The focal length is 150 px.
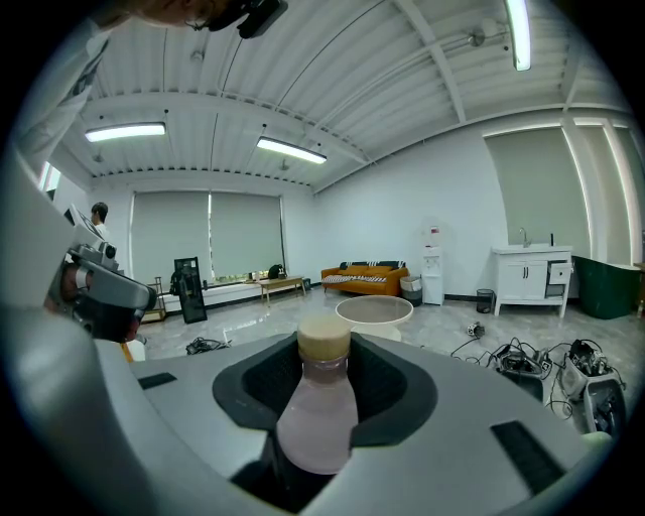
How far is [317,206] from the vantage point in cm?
437.6

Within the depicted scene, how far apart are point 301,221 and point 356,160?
215.3cm

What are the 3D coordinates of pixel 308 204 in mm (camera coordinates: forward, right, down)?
(4315, -468, -1646)

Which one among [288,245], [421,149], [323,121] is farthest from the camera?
[288,245]

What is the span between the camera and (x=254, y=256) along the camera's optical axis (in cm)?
356.8

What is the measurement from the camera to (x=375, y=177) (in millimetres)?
2917

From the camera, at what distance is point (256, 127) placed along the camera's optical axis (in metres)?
1.769

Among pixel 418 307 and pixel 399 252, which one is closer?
pixel 418 307

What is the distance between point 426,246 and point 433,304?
0.915 meters

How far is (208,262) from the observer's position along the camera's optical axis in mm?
2878

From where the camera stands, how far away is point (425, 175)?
7.049 feet

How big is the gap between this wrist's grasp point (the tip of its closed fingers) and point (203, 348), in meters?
1.812

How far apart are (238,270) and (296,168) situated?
9.148 feet

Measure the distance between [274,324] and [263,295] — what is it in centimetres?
147.9

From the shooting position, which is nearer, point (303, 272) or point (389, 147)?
point (389, 147)

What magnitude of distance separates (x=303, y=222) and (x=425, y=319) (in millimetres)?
3677

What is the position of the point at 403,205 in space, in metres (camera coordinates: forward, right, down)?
(2.549, 1.468, -1.018)

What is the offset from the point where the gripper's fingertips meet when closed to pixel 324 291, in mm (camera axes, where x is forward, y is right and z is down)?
(3567, -10, 737)

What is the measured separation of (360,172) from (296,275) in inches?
115.62

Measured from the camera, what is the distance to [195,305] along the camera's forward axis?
2007 millimetres

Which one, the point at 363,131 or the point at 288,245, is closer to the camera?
the point at 363,131

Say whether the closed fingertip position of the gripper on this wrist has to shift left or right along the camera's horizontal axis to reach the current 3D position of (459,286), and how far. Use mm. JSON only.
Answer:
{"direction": "right", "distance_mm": 2141}

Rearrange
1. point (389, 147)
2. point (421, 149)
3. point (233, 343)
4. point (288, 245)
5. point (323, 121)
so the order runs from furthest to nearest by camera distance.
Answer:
point (288, 245), point (389, 147), point (421, 149), point (323, 121), point (233, 343)

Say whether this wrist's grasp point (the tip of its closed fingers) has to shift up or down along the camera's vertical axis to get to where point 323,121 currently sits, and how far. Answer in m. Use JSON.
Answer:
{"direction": "up", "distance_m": 2.147}

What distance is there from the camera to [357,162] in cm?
297.4

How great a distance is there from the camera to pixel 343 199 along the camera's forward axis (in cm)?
366.1

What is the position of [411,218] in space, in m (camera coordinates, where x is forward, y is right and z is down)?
(2.467, 1.567, -0.749)
